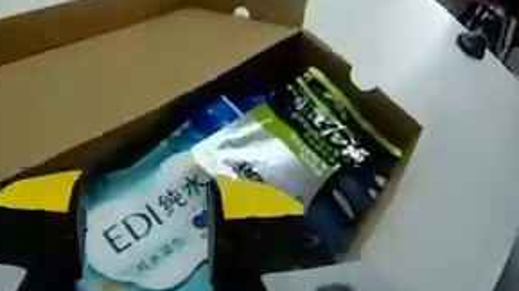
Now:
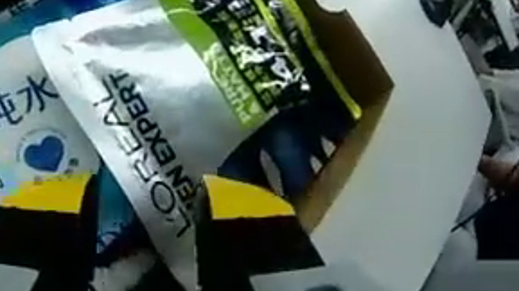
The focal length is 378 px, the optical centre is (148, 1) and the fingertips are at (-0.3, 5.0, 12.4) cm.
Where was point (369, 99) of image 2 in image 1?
[405, 142]
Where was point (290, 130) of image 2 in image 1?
[350, 175]
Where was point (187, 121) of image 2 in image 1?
[286, 182]
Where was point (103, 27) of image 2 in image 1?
[227, 139]
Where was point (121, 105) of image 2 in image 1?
[246, 180]
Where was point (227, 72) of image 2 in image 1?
[303, 149]
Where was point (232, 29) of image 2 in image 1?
[302, 122]
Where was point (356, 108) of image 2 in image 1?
[396, 150]
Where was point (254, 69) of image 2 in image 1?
[320, 143]
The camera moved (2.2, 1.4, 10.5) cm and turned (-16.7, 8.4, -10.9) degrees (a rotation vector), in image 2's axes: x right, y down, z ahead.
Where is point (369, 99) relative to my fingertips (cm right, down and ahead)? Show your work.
Same point in image 1: (405, 142)
Lens distortion: too large to triangulate
Depth by eye ≈ 20.4 cm
Right of the camera ≈ 14.0 cm
Down from the camera ≈ 6.2 cm
Offset = (right, down, depth) − fingertips = (14.0, 6.2, 20.4) − (-0.3, 5.0, 12.4) = (14.3, 1.2, 8.0) cm
Between the fingers? no
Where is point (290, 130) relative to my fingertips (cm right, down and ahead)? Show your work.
Same point in image 1: (350, 175)
Lens distortion: too large to triangulate
Depth by eye ≈ 16.2 cm
Right of the camera ≈ 6.7 cm
Down from the camera ≈ 6.1 cm
Offset = (right, down, depth) − fingertips = (6.7, 6.1, 16.2) − (-0.3, 5.0, 12.4) = (7.0, 1.1, 3.8) cm
Between the fingers? no
